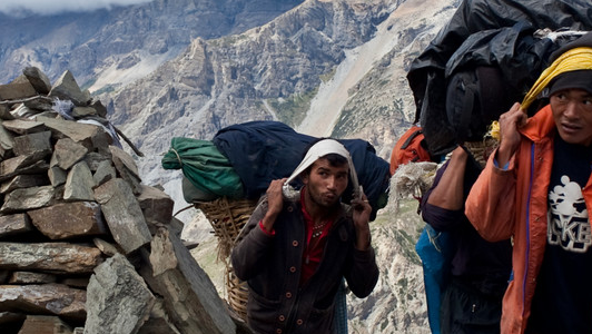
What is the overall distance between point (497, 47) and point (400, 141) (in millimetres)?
1464

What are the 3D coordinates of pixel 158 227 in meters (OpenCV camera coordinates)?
(-0.83, 0.37, 5.78)

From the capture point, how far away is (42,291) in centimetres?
517

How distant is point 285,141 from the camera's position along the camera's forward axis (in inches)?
256

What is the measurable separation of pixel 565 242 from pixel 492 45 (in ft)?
3.92

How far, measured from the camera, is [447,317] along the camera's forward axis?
6082mm

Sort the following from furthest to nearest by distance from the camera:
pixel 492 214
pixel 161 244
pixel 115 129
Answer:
pixel 115 129 → pixel 161 244 → pixel 492 214

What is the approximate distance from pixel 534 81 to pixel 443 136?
0.61 metres

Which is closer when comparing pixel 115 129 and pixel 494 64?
pixel 494 64

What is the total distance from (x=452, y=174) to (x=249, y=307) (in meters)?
1.76

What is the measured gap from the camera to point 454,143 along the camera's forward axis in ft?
18.3

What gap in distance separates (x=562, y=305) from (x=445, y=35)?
6.07ft

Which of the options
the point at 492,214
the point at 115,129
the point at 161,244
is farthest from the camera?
the point at 115,129

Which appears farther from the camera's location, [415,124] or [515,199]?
[415,124]

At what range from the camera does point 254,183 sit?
6.41 metres

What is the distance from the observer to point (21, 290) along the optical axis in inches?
203

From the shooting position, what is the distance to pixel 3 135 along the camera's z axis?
5.54 metres

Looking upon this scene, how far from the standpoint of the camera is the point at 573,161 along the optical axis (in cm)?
457

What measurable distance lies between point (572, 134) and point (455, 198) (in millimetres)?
771

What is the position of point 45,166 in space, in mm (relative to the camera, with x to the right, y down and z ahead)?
(-1489, -5, 5592)

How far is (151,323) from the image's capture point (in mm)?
5247

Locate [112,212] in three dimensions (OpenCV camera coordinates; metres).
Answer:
(-1.03, 0.25, 5.36)

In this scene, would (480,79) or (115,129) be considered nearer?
(480,79)
